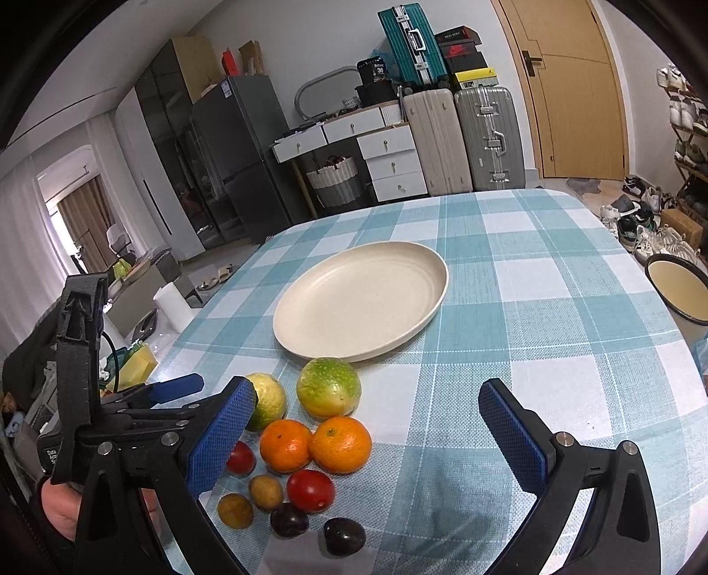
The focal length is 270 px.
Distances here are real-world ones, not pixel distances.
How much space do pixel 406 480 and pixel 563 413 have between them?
0.120 meters

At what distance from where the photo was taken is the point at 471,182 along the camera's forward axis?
5.087ft

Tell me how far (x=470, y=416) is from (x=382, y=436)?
2.62 inches

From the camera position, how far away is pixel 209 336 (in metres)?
0.369

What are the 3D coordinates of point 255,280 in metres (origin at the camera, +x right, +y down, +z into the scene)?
(-0.204, -0.047, 0.468)

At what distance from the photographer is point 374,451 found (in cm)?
17.7

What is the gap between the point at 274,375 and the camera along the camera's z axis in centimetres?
26.5

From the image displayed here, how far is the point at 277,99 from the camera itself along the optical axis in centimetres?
178.9

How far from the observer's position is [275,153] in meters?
1.747

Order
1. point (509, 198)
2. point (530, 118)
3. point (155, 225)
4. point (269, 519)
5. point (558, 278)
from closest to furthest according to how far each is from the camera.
point (269, 519), point (558, 278), point (509, 198), point (530, 118), point (155, 225)

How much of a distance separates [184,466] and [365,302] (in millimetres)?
264

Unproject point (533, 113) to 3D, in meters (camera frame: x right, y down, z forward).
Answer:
(1.256, -1.446, 1.368)

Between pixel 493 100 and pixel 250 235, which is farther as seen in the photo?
pixel 250 235

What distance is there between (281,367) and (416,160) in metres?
1.684

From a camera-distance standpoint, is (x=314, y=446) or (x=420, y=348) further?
(x=420, y=348)

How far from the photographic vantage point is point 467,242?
357 mm

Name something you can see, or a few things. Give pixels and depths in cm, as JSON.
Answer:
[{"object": "cream plate", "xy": [360, 300], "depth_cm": 31.4}, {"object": "counter", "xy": [553, 282], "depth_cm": 24.4}]

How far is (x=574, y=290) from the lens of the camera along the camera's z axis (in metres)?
0.225
